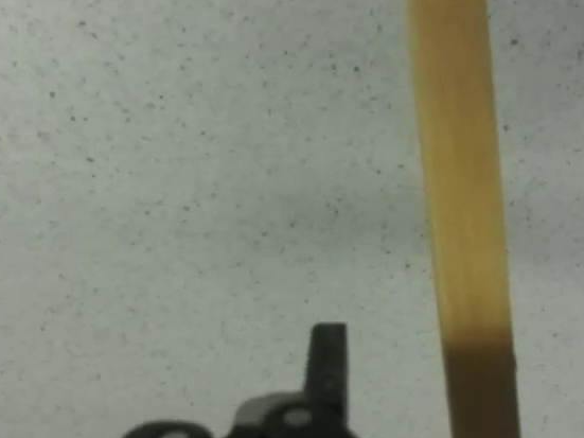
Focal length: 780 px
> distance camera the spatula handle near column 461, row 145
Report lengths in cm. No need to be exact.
Maybe 14 cm.
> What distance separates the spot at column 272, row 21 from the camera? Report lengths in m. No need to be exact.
That's 0.27 m.
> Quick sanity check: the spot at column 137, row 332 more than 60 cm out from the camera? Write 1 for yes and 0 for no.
0
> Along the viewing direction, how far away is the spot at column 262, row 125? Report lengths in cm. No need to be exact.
I'd say 29 cm.
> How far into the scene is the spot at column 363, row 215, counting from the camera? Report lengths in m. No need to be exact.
The camera is 0.31 m from the spot at column 363, row 215.
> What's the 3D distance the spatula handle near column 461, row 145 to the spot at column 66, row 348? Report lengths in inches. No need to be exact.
It comes to 11 in.
